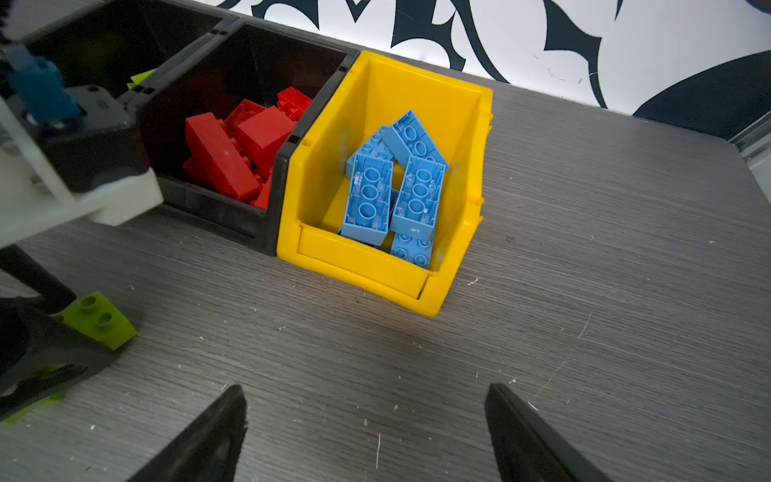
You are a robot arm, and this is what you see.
<question>5cm wide hole, the yellow container pass or not
Answer yes or no.</question>
<answer>No.</answer>
<question>What width must the gripper clear to close on the blue brick near [413, 219]? Tell me briefly.</question>
<answer>Looks like 3.2cm.</answer>
<question>The black bin near [261, 57] to the blue brick near [413, 219], how far? Answer in a sentence.</question>
<answer>The distance is about 22.2cm.</answer>
<question>How much does the yellow container measure along its longest side? Answer in a sentence.</question>
<answer>I'd put the yellow container at 18.3cm.</answer>
<question>which of the blue brick near [413, 219] and the yellow container does the camera see from farther away
Answer in a sentence.</question>
<answer>The farther one is the yellow container.</answer>
